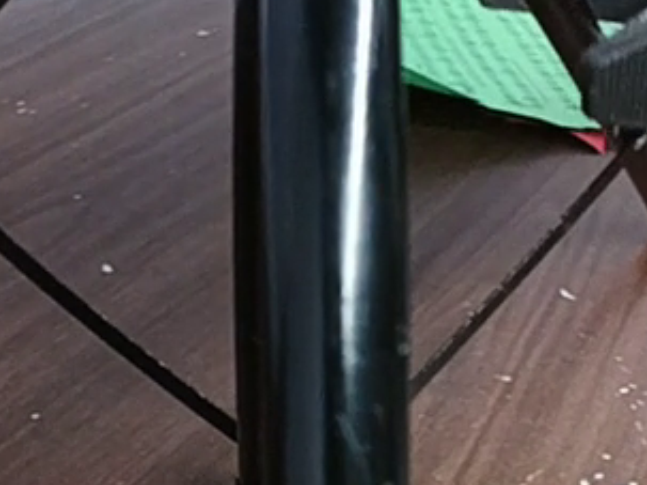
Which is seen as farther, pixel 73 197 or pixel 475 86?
pixel 475 86

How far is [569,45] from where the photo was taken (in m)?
0.161

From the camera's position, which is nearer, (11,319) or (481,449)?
(481,449)

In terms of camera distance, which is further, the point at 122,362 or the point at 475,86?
the point at 475,86

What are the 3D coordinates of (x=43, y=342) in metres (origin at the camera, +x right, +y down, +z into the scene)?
(-0.112, 0.041, 0.272)

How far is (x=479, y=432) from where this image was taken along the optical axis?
0.849ft

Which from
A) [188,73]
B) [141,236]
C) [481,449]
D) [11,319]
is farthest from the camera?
[188,73]

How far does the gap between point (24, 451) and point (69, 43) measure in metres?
0.305

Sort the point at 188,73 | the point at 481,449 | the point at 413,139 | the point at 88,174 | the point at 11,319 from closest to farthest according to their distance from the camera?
the point at 481,449 → the point at 11,319 → the point at 88,174 → the point at 413,139 → the point at 188,73

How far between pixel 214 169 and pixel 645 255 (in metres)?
0.224

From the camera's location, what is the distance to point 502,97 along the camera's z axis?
0.422 meters

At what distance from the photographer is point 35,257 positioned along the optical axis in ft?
1.004

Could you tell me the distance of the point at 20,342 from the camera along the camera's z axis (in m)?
0.271

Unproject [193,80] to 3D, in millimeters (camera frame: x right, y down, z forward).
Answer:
(-79, -98, 424)

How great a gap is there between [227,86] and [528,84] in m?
0.191

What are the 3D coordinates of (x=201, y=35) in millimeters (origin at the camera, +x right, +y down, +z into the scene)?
(-83, -140, 469)

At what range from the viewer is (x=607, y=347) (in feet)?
0.960

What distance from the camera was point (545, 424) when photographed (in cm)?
26.3

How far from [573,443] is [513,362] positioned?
43mm

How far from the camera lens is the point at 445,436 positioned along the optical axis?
0.843ft

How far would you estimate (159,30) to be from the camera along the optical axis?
0.470 metres

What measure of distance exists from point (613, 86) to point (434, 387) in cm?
16.7

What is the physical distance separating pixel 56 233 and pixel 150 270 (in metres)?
0.052
